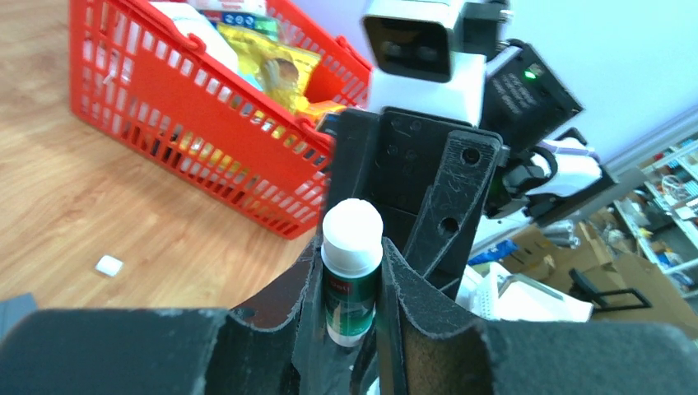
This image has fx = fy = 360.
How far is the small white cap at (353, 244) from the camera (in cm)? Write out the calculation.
Real size ≈ 2.2 cm
Opposite edges: (353, 198), (353, 274)
Size in pixels = 274 − 198 = 76 px
Depth = focal length × real size / size in pixels = 360 × 2.2 / 76 = 10.4 cm
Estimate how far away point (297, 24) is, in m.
0.637
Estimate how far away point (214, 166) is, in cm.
52.2
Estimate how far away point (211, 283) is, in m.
0.500
